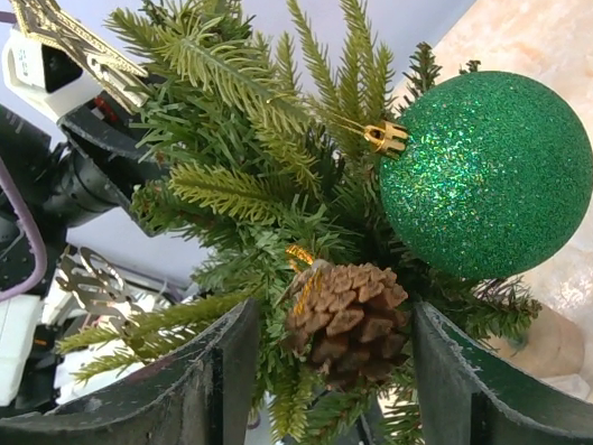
<question>Compared with the gold star, does the pine cone have more room between it and the photo's top edge?
Options: no | yes</question>
<answer>yes</answer>
<question>To push the green glitter ball toward the pine cone, which side of the green glitter ball does my hand go on, left or right, from the camera's view?
Options: left | right</question>
<answer>right</answer>
<question>If a crop mistakenly cut the green glitter ball out of the photo, which half was removed, right or left?
Options: left | right</question>
<answer>right</answer>
<question>Mirror the photo across its vertical centre line. From the pine cone, which way is the gold star now, left or right?
Options: right | left</question>
<answer>right</answer>
<question>Picture a shutter sliding down over the image from the top. Which gets covered first: the green glitter ball or the gold star?
Options: the green glitter ball | the gold star</question>
<answer>the gold star</answer>
<question>Is the pixel column number of the gold star higher than that of the image's centre column?
Options: yes | no</question>
<answer>no</answer>
